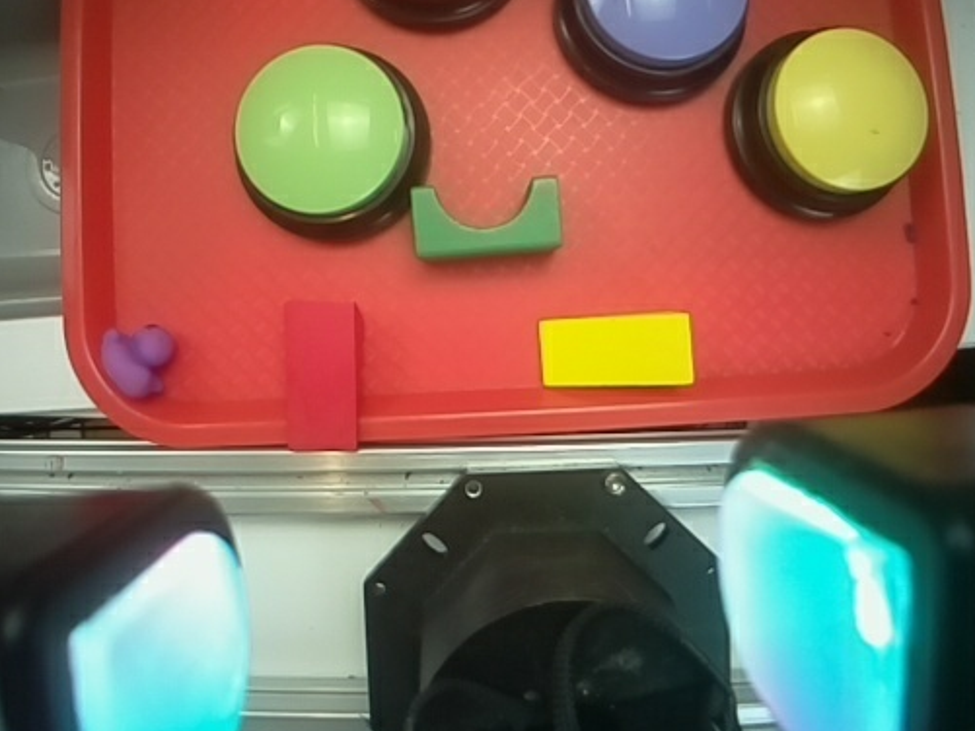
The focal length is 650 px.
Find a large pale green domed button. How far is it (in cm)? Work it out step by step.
Pixel: (324, 135)
Edges: (234, 135), (419, 135)
Apparent size = 419 - 234 = 185 px
Physical size ≈ 7.4 cm
Depth = focal length × physical size / apparent size = 650 × 7.4 / 185 = 26.0 cm
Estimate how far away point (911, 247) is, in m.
0.286
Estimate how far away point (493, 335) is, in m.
0.286
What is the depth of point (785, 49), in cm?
26.7
